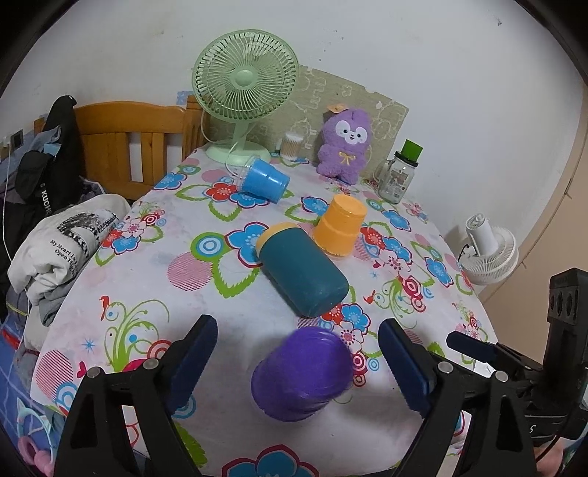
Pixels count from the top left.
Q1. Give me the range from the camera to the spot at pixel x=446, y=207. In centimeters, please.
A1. 76.2 centimeters.

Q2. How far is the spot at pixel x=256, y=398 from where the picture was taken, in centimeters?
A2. 16.0 centimeters.

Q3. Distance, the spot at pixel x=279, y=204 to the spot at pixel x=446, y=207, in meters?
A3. 0.748 meters.

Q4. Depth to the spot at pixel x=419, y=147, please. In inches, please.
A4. 19.2 inches.

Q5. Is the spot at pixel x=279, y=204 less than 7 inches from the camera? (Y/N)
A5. N.

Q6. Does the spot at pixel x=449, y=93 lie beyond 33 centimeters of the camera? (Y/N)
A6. Y.

